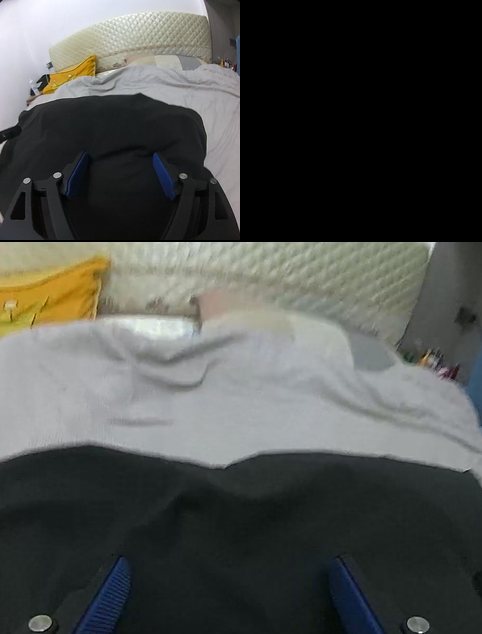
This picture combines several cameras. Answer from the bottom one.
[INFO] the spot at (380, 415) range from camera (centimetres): 62.4
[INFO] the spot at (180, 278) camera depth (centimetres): 91.7
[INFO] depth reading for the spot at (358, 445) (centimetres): 53.8
